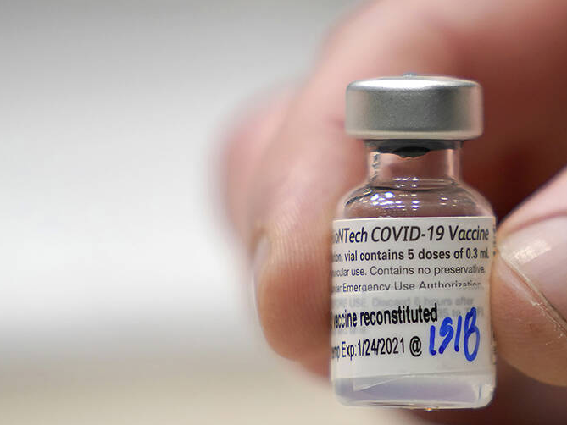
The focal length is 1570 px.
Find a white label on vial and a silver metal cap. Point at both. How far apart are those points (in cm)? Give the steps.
White label on vial: at (411, 297), depth ≈ 15.7 cm
Silver metal cap: at (413, 108), depth ≈ 15.9 cm
Offset in the image plane ≈ 1.9 cm
Depth offset = 15.9 - 15.7 = 0.2 cm
Distance = √(offset in the image plane² + depth offset²) = √(1.9² + 0.2²) = 1.9 cm
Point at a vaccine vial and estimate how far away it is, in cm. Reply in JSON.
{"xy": [412, 254], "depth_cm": 15.7}
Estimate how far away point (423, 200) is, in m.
0.16
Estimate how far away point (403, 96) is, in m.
0.16
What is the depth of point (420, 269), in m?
0.16
